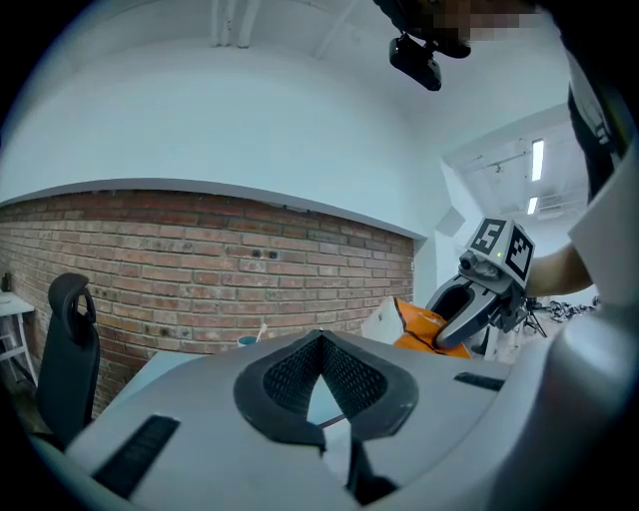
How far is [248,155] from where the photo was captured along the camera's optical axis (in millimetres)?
495

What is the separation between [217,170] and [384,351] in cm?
66.5

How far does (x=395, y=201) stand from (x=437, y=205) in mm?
422

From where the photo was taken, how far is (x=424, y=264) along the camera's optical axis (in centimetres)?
102.4

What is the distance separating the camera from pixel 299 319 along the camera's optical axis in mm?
668

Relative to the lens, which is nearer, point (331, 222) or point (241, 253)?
point (241, 253)

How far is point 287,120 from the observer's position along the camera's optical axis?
1.900 feet

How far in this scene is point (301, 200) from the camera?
59.9 cm

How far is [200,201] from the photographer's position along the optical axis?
1.707ft

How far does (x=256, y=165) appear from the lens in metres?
0.507

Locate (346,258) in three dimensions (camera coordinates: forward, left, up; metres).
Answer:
(0.817, -0.146, -0.018)

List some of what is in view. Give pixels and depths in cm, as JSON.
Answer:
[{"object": "pack", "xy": [423, 325], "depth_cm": 14.5}]

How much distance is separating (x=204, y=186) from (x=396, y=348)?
2.260 ft

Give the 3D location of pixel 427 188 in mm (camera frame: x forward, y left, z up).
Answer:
(992, -855, 540)

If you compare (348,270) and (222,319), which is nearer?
(222,319)

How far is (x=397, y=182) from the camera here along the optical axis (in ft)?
2.925

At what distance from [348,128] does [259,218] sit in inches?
30.29
